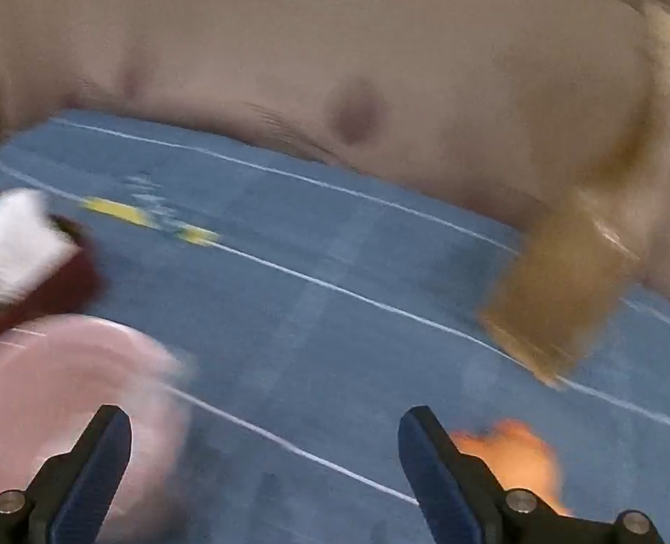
[INFO] the tan bag at (561, 289) distance from lens: 9.8 inches
[INFO] measured depth of the tin at (39, 308): 9.0 inches
[INFO] the surface at (359, 282) camera range: 12.8 inches
[INFO] estimated depth of the surface at (602, 282): 8.8 inches
[INFO] d_depth(the surface at (42, 241), the surface at (441, 501)): 6.4 inches
[INFO] depth order the surface at (602, 378) vs the surface at (295, 218) - farther: The surface at (295, 218)
[INFO] distance from camera to the surface at (330, 140): 17.4 inches
